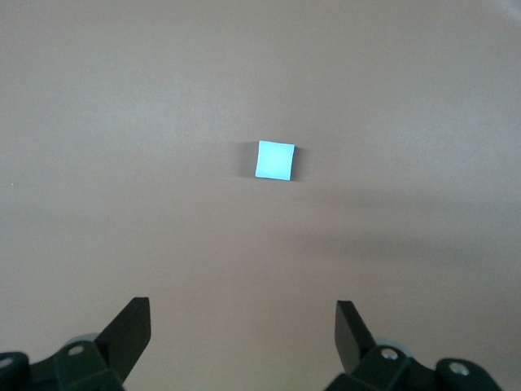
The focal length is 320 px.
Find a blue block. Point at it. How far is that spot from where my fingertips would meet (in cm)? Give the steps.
Where the fingertips would meet: pixel (243, 318), depth ~ 16.4 cm
Blue block: pixel (275, 155), depth ~ 53.6 cm
Ahead = object depth - fingertip depth = 53.6 - 16.4 = 37.2 cm
Right of the fingertips ~ 3.1 cm
Down from the fingertips ~ -13.6 cm
Straight-line distance = sqrt(ahead**2 + right**2 + down**2) = sqrt(37.2**2 + 3.1**2 + (-13.6)**2) = 39.7 cm
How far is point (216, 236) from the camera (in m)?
0.62
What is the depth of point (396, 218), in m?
0.60
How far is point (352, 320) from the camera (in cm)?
12.9
